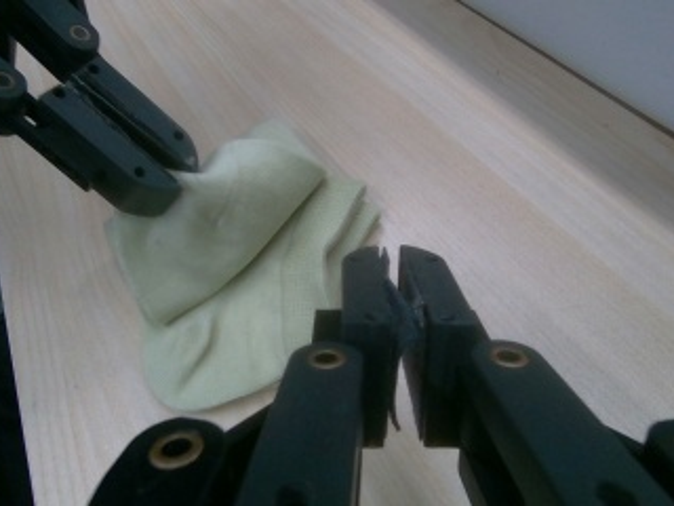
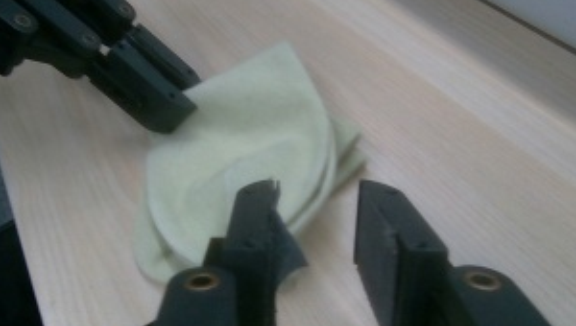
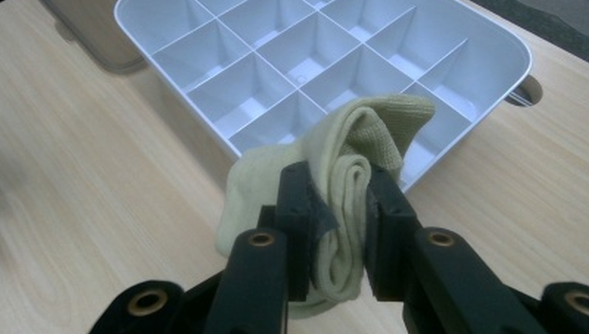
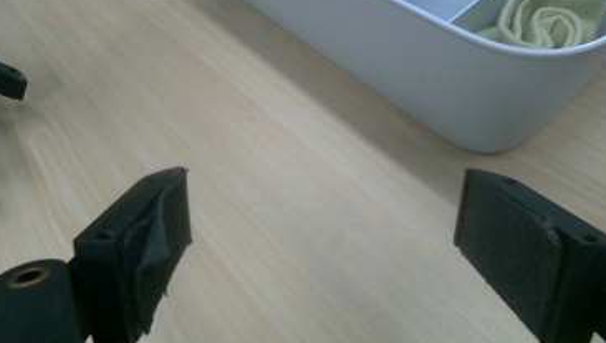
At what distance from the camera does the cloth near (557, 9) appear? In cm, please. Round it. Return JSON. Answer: {"result_cm": 17}
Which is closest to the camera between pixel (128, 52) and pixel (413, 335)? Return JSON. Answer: {"result": "pixel (413, 335)"}
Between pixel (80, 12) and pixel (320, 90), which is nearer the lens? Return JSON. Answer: {"result": "pixel (320, 90)"}
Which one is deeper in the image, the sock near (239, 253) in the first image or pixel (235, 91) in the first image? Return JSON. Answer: {"result": "pixel (235, 91) in the first image"}
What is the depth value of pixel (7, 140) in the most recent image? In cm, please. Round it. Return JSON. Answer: {"result_cm": 25}
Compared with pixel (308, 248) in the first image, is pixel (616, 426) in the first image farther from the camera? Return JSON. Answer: {"result": false}
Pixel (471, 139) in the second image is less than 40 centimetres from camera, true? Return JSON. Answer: {"result": true}
